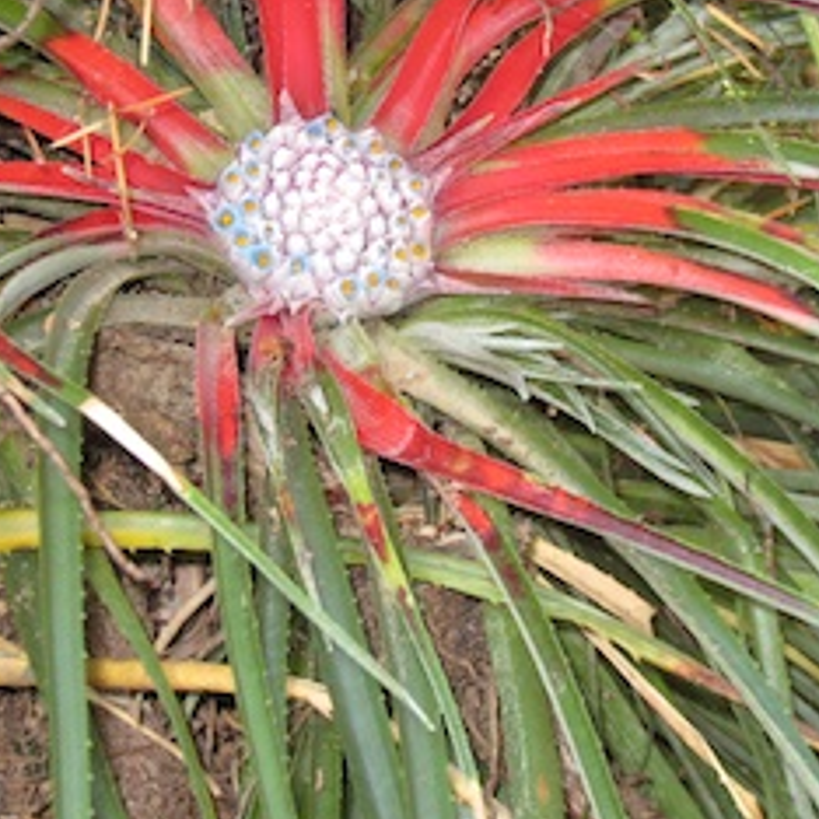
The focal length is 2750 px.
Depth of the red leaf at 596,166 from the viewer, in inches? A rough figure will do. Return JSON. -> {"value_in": 33}
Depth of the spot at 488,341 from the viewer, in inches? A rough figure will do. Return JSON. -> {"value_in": 33}
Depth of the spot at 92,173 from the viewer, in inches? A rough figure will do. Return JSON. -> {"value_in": 33}
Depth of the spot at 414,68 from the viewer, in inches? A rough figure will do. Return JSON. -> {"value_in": 34}
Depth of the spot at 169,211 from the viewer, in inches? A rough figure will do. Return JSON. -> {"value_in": 33}
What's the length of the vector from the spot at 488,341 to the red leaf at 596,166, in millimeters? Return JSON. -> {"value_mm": 65}
